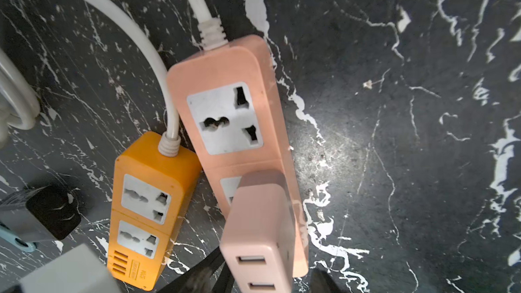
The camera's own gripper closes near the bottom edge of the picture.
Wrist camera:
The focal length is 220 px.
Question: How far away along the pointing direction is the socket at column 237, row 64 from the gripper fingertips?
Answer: Roughly 4.3 cm

